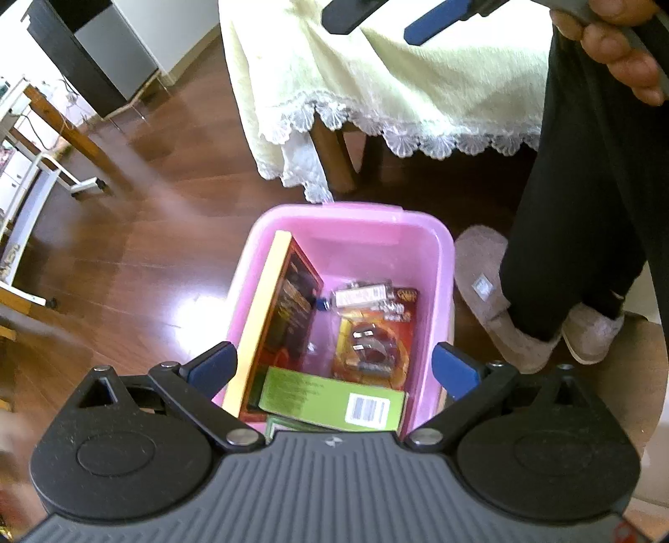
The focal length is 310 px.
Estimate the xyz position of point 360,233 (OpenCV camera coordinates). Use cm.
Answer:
(2.1, -3.4, 27.6)

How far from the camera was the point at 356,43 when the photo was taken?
28.0 cm

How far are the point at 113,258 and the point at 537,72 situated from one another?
44.93 inches

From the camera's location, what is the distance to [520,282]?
0.351m

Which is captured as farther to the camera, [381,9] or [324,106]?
[324,106]

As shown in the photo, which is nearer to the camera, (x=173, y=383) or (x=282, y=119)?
(x=173, y=383)

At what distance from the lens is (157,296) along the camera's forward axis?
0.709 metres

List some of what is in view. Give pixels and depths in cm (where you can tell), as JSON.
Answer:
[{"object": "pink plastic bin", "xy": [356, 222], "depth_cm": 26.2}, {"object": "flat book-like box", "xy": [289, 309], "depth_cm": 29.2}, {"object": "small clear bottle", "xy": [360, 295]}, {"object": "brown wood-plank floor", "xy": [126, 259], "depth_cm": 80.6}, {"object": "green carton", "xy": [330, 403], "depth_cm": 23.8}]

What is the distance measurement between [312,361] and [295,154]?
30.2cm

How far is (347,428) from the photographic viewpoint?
226 millimetres

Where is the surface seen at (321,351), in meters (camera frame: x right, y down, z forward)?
(-0.017, 0.089, 0.341)

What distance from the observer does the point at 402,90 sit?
12.85 inches

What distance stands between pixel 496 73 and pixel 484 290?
31.3 centimetres

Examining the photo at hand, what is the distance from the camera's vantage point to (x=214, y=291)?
2.182 feet

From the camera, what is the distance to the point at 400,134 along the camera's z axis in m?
0.366

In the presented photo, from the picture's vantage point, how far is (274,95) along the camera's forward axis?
13.51 inches

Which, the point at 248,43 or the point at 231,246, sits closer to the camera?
the point at 248,43

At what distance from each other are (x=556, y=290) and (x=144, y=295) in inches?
34.61
